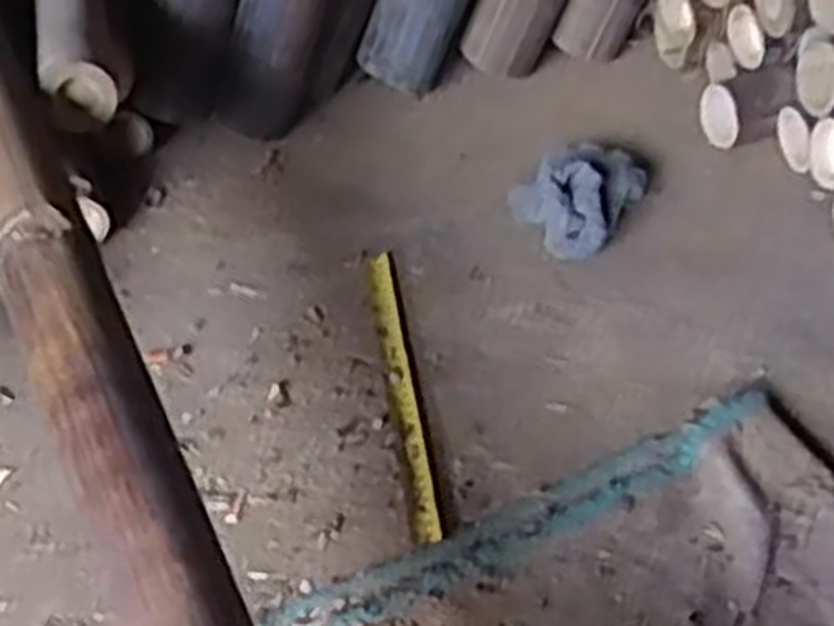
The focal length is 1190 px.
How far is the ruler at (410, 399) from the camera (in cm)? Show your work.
Edges: (381, 252), (429, 542)
Physical span ≈ 21.7 cm
Span in pixels = √((429 - 381)² + (542 - 252)²) = 294 px
Depth = focal length × physical span / span in pixels = 1190 × 21.7 / 294 = 87.8 cm
